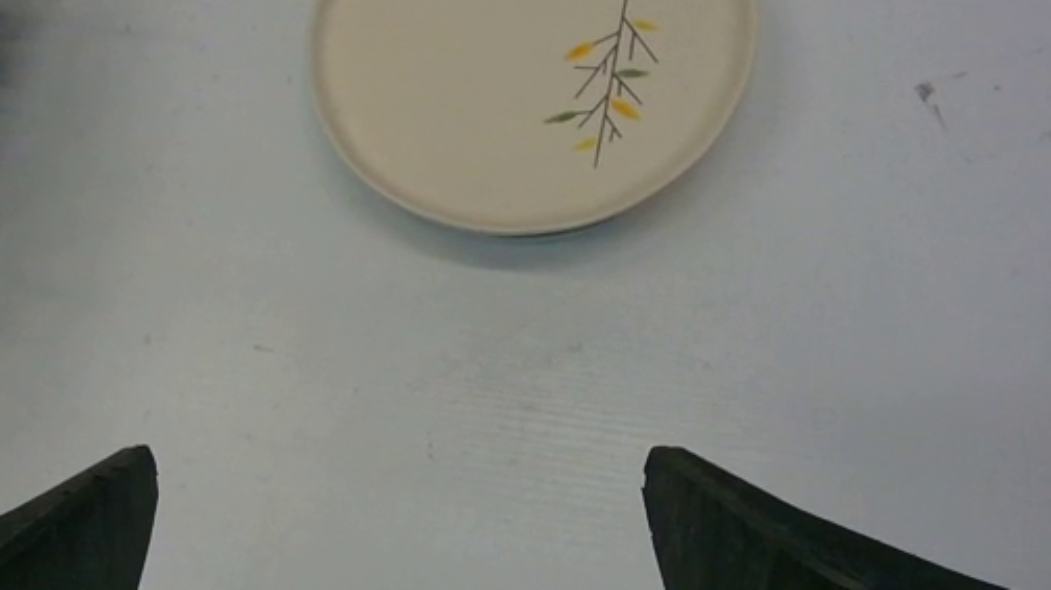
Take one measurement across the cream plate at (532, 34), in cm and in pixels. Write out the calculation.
Actual size ~ 21.0 cm
Edge pixels: (311, 41), (755, 41)
Size in pixels = 755 - 311 = 444 px
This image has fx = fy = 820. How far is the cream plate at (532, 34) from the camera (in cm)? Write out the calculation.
Distance from the camera = focal length * actual size / size in pixels = 820 * 21.0 / 444 = 38.8 cm
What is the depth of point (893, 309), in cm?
36.1
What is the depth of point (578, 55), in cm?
39.7
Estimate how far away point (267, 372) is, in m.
0.400
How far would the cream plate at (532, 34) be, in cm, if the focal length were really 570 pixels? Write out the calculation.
Distance from the camera = focal length * actual size / size in pixels = 570 * 21.0 / 444 = 27.0 cm
